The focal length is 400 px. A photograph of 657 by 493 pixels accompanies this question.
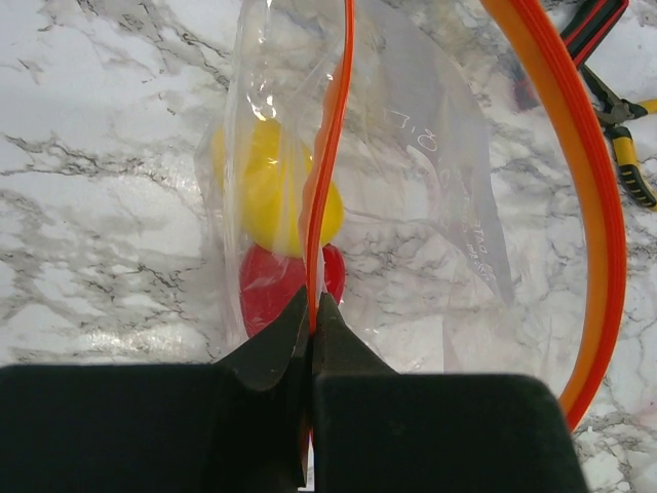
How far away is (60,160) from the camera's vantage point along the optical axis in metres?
0.270

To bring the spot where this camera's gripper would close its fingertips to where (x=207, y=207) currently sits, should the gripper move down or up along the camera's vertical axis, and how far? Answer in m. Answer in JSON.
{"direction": "up", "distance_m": 0.051}

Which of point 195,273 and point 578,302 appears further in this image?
point 578,302

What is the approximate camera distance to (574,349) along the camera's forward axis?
38.8 cm

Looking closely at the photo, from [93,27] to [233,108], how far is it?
0.342 feet

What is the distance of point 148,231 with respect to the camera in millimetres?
287

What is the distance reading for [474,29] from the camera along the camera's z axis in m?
0.344

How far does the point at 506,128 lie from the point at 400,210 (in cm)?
12.6

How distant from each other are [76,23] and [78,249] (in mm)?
153

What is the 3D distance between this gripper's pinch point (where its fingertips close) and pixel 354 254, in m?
0.180

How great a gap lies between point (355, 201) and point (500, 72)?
7.00 inches

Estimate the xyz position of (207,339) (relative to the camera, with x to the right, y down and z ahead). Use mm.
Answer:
(-93, 66, 301)

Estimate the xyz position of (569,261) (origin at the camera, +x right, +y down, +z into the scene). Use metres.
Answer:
(0.228, 0.009, 0.381)

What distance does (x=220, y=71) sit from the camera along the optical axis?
0.963 ft

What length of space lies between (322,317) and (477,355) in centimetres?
29.4

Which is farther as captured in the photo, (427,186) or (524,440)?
(427,186)

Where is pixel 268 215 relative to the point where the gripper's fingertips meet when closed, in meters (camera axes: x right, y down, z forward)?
(-0.035, -0.042, 0.113)

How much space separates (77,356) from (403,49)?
0.340 meters

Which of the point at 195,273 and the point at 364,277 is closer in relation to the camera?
the point at 195,273

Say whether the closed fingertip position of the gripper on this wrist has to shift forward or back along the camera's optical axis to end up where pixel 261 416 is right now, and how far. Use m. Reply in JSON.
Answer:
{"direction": "back", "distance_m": 0.102}

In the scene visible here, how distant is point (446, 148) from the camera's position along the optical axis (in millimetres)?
342

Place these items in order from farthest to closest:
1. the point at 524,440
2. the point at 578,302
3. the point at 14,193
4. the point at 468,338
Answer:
the point at 578,302 → the point at 468,338 → the point at 14,193 → the point at 524,440

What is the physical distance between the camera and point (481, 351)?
0.362m

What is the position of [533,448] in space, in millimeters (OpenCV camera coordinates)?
(15, 14, 29)

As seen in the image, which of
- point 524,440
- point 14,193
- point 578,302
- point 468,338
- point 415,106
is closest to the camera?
point 524,440

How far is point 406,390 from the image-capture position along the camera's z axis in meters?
0.032

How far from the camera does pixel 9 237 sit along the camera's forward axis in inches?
10.45
